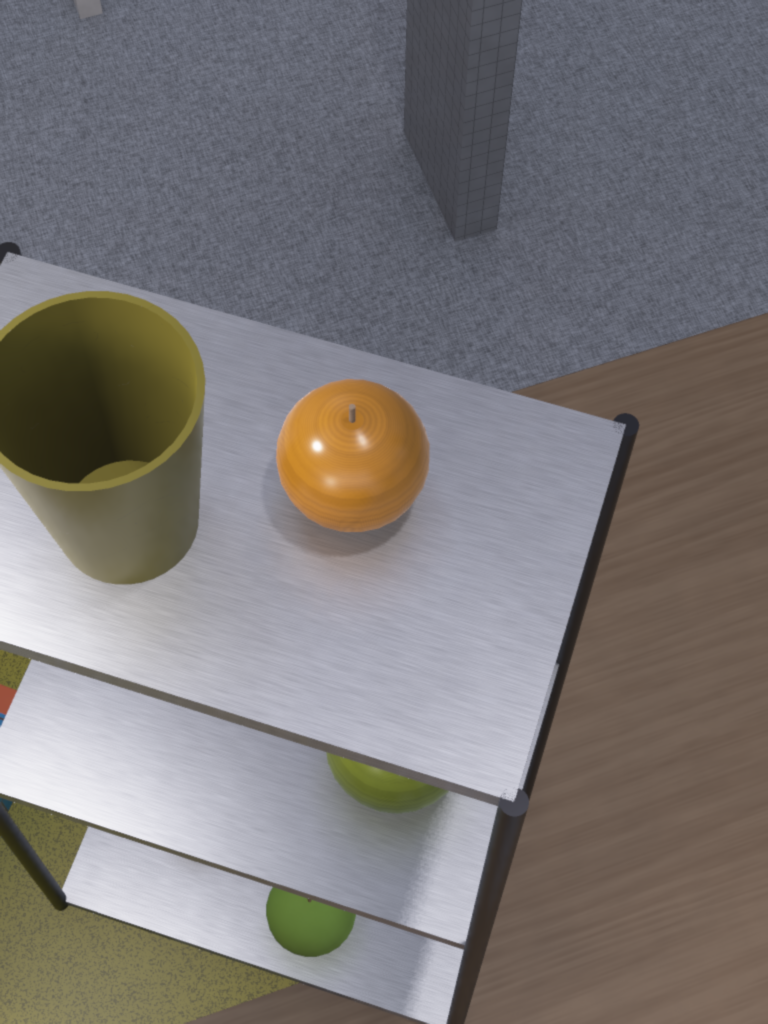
In this image, the depth of the cup seen at (105, 423) is roughly 0.653 metres.
In this image, the depth of point (708, 831) is roughly 1.161 metres.
In this image, the depth of point (203, 921) is roughly 1.118 metres.
In this image, the depth of point (299, 970) is roughly 1.103 metres.
In this image, the depth of point (166, 305) is roughly 0.716 metres.
In this image, the depth of point (129, 756) is roughly 0.897 metres.
Point (351, 935) has a depth from the camera of 1.114 metres.
The camera is separated from point (647, 107) by 2.658 metres.
